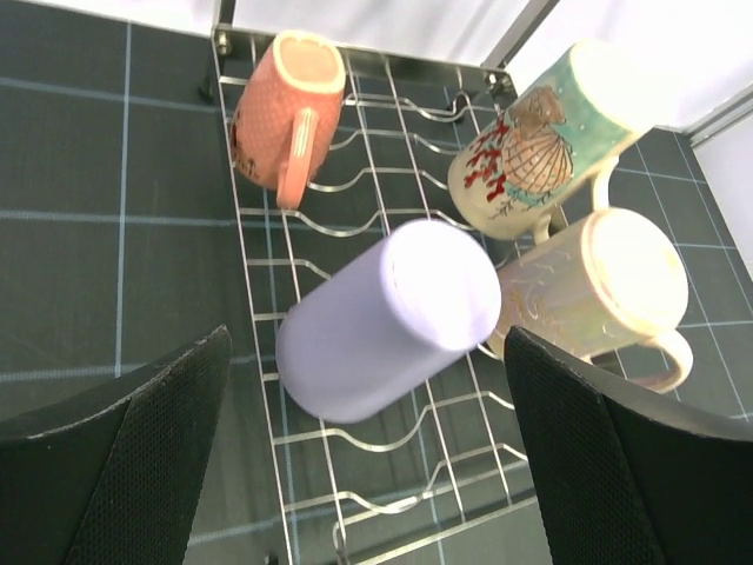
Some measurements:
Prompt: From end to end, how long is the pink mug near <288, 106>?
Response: From one end to the other, the pink mug near <288, 106> is roughly 0.101 m.

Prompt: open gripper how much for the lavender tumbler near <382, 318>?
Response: The width across the lavender tumbler near <382, 318> works out to 0.066 m.

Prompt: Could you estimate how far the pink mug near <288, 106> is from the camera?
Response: Judging by eye, the pink mug near <288, 106> is 0.266 m from the camera.

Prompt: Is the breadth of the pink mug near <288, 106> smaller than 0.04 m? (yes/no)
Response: no

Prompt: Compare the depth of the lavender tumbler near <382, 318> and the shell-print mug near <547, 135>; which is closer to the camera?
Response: Looking at the lavender tumbler near <382, 318> and the shell-print mug near <547, 135>, the camera sits closer to the lavender tumbler.

